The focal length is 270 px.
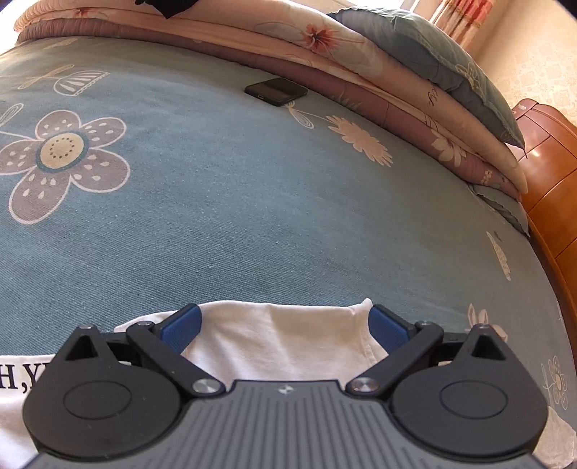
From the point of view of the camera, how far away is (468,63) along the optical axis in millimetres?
464

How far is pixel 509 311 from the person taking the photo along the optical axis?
338 millimetres

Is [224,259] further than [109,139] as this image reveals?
No

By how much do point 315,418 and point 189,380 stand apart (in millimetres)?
35

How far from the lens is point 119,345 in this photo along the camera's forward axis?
7.9cm

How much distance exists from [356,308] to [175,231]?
151 mm

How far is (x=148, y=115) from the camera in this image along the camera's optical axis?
0.874 ft

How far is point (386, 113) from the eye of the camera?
1.966ft

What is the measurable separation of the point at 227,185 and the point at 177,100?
0.183 metres

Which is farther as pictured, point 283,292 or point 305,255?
point 305,255

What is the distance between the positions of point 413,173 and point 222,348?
0.504 metres

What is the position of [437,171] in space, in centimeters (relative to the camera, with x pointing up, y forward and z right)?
(18.5, 60.1, 39.3)

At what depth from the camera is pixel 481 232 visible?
0.479 metres

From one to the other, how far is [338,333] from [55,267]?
8.21 inches

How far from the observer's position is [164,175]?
220 mm

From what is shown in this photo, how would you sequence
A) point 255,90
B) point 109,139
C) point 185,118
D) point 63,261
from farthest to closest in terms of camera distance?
1. point 255,90
2. point 185,118
3. point 109,139
4. point 63,261

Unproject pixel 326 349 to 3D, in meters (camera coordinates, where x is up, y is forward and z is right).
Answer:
(-0.075, 0.179, 0.029)

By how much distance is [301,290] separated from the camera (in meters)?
0.203

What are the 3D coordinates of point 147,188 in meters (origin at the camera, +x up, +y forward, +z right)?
(0.046, 0.204, -0.117)

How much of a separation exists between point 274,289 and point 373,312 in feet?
0.263

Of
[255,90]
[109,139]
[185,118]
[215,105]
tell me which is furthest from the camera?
[255,90]

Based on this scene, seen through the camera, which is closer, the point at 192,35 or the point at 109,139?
the point at 109,139

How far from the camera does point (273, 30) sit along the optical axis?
46.8 centimetres
